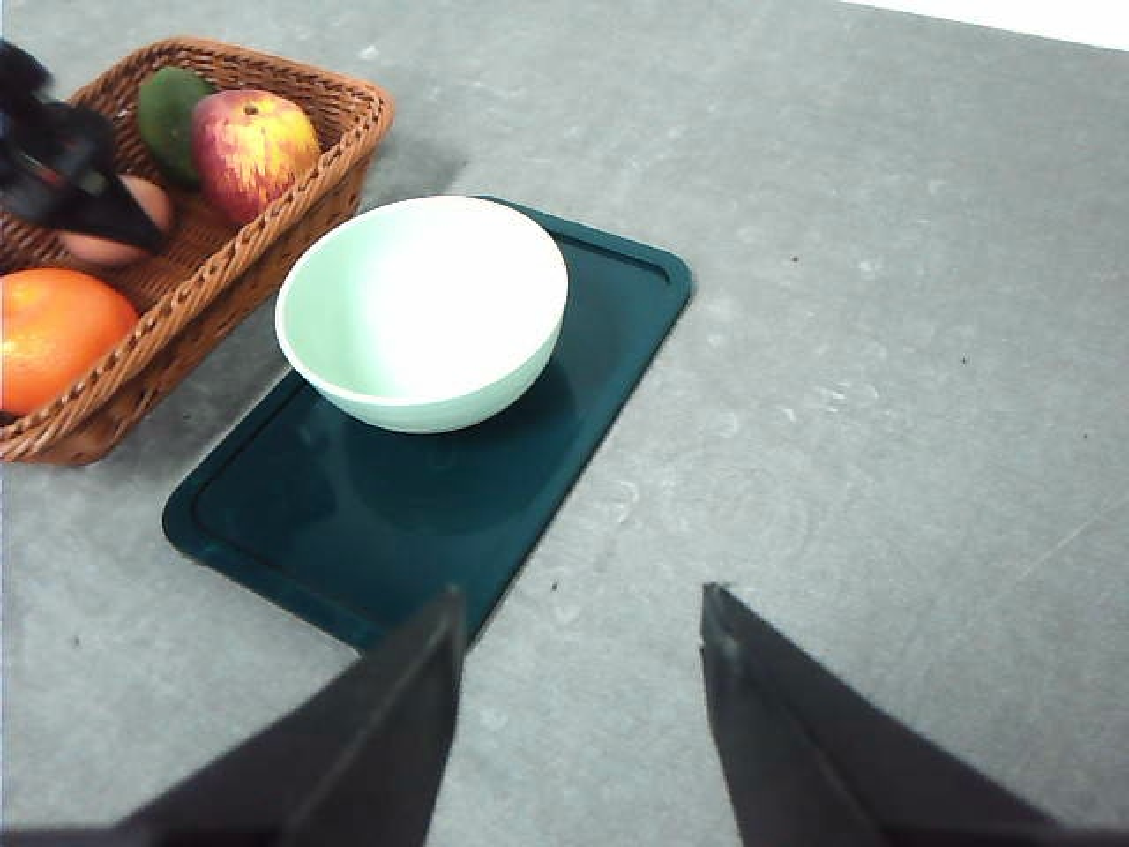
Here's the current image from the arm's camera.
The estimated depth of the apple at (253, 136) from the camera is 425 mm.
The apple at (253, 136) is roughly 66 mm across.
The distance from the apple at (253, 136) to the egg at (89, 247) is 106 mm.
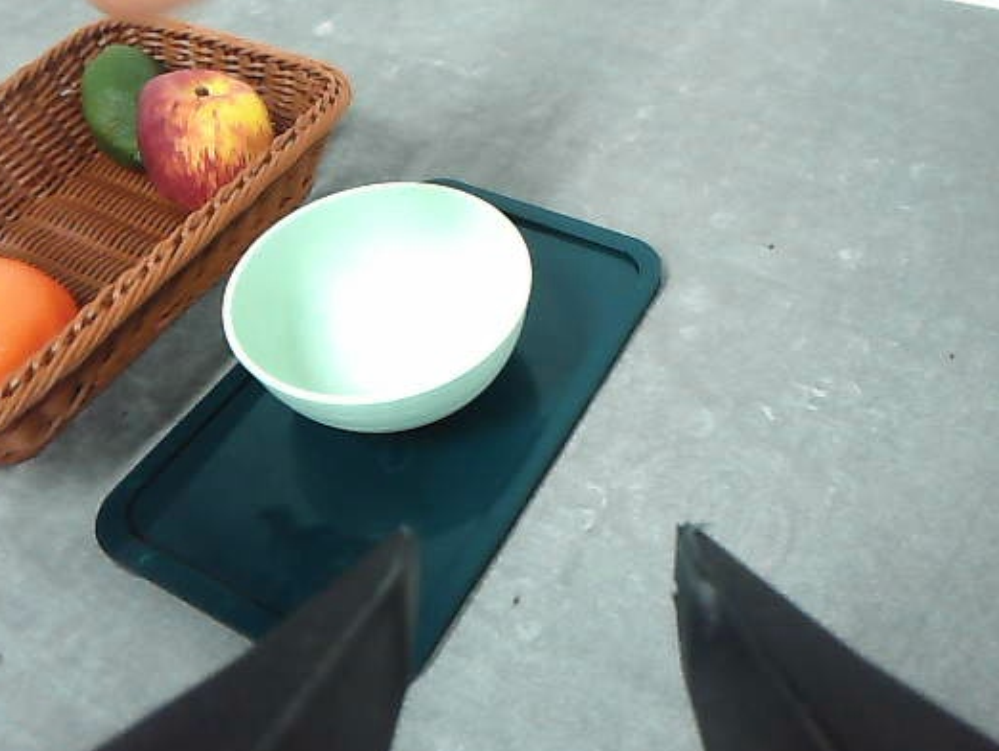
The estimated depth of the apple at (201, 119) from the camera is 442 mm.
